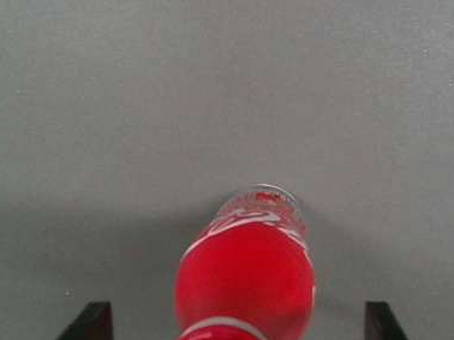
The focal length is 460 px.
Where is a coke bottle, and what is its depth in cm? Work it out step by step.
Position in the image: (245, 286)
Edges: (175, 304), (301, 333)
Size in pixels = √((301 − 175)² + (333 − 304)²) = 129 px
Physical size ≈ 4.4 cm
Distance from the camera = focal length × physical size / size in pixels = 460 × 4.4 / 129 = 15.7 cm
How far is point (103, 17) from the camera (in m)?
0.276
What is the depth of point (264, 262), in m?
0.156
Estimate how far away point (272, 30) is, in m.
0.274
